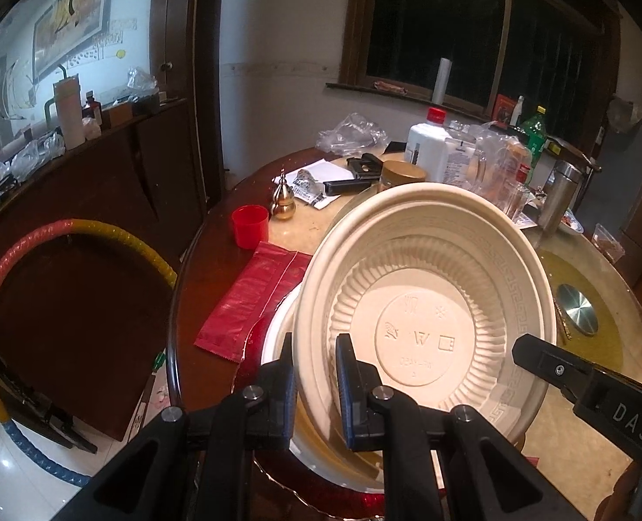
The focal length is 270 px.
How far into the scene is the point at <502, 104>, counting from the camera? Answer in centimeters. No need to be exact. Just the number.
117
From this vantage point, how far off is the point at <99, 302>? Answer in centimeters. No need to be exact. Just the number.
68
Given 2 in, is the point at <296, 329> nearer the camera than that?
no
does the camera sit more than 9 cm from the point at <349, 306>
yes
